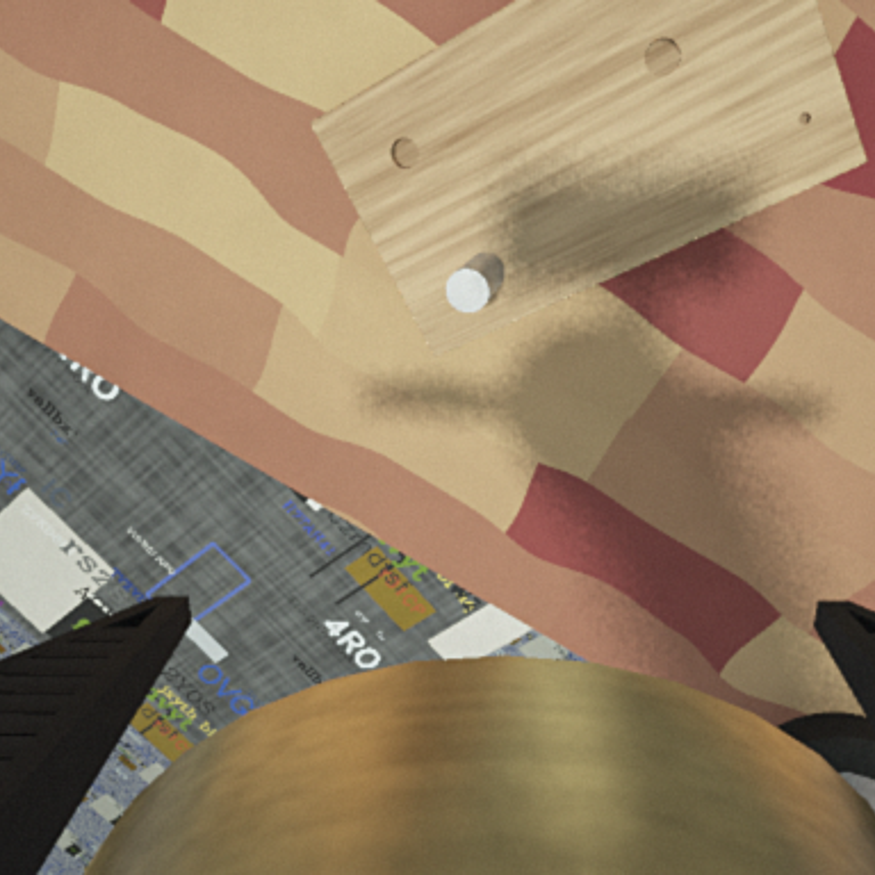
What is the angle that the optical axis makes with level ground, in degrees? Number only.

63

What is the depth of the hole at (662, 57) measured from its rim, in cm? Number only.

0.6

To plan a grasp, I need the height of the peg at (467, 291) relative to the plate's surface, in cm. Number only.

3.9

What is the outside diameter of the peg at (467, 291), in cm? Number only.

1.6

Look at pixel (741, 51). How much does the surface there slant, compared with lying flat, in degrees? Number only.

0

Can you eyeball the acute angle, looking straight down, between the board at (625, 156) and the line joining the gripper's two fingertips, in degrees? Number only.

27

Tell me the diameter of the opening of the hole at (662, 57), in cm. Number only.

1.3

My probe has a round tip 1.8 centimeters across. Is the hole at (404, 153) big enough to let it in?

No

